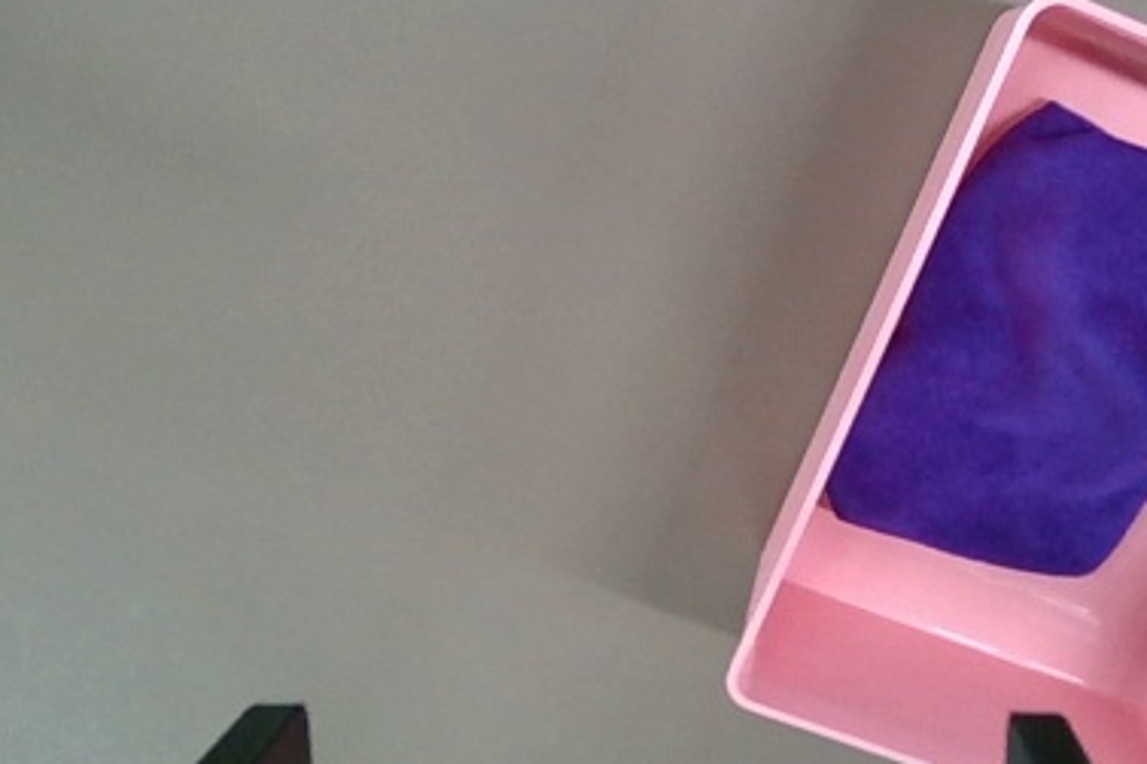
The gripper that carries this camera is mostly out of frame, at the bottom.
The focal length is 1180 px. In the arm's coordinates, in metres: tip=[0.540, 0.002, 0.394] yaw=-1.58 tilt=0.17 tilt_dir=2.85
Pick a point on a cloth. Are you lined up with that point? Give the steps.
Cloth: at (1090, 260)
Spot straight below the gripper: (758, 202)
Gap right in the picture ≈ 0.146 m
Gap up in the picture ≈ -0.021 m
Picture right, in the arm's axes = (cos(yaw), sin(yaw)) = (cos(-1.58), sin(-1.58)) = (-0.009, -1.000)
Picture up, in the arm's axes = (-sin(yaw), cos(yaw)) = (1.000, -0.009)
Move = gap right · picture right + gap up · picture up = 0.146 · (-0.009, -1.000) + (-0.021) · (1.000, -0.009) = (-0.022, -0.146) m
New position = tip + move = (0.540, 0.002) + (-0.022, -0.146) = (0.518, -0.144) m
Length of the move = √((-0.022)² + (-0.146)²) = 0.148 m
Lined up (within 0.02 m)? 0.148 ≥ 0.02, so no
